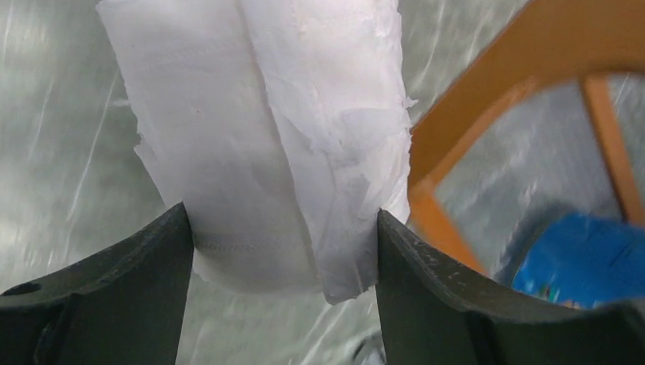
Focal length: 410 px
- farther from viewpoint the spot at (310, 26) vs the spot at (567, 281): the spot at (567, 281)
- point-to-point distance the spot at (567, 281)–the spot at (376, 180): 24.8 cm
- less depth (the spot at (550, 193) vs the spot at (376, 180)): the spot at (376, 180)
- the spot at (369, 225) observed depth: 13.2 cm
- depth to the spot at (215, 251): 13.7 cm
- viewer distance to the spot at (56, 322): 6.1 cm
